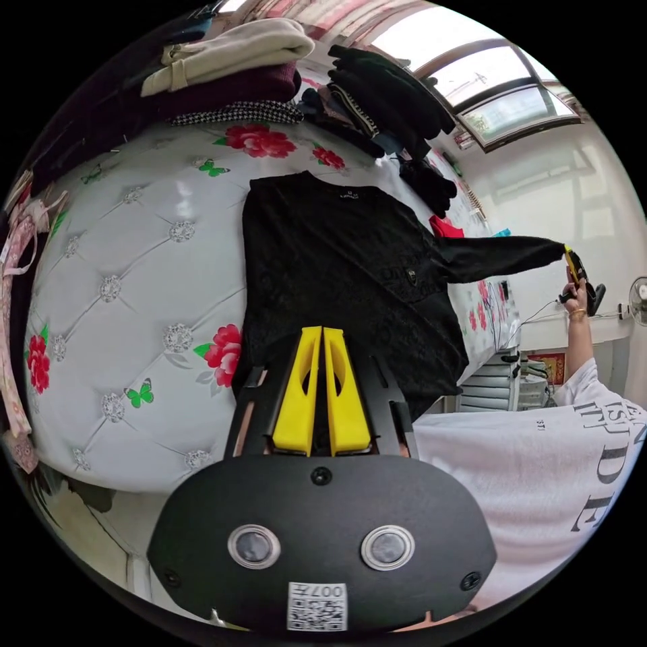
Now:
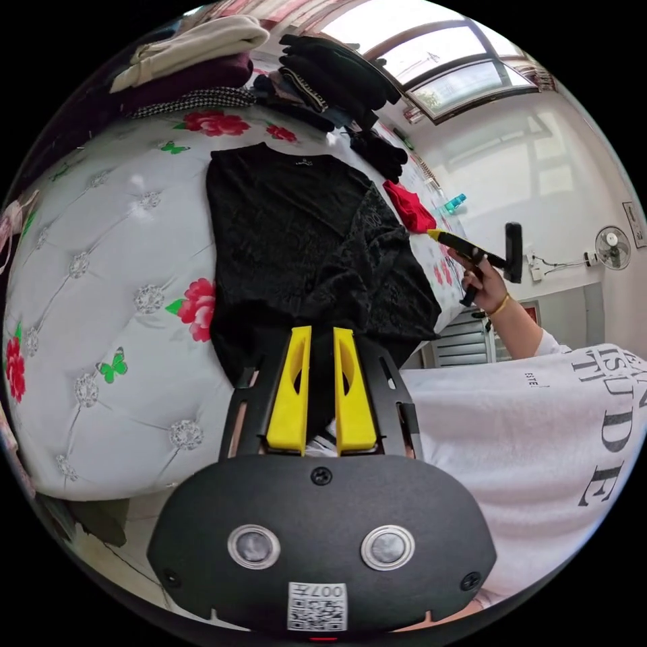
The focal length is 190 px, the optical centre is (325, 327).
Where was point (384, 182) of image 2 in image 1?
[431, 217]
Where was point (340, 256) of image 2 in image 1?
[373, 306]
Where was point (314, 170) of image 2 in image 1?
[359, 205]
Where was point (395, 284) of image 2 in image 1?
[425, 337]
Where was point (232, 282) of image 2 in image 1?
[260, 333]
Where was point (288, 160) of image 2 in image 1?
[333, 191]
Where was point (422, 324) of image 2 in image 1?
[445, 378]
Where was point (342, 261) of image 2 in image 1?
[374, 312]
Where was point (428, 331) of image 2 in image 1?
[451, 385]
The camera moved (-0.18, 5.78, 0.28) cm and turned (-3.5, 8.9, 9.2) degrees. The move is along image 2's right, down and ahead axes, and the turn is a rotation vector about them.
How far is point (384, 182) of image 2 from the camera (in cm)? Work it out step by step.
Match in image 1: (431, 217)
Lens distortion: too large to triangulate
Depth by eye ≈ 50.6 cm
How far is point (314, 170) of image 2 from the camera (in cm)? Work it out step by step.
Match in image 1: (359, 205)
Lens distortion: too large to triangulate
Depth by eye ≈ 30.7 cm
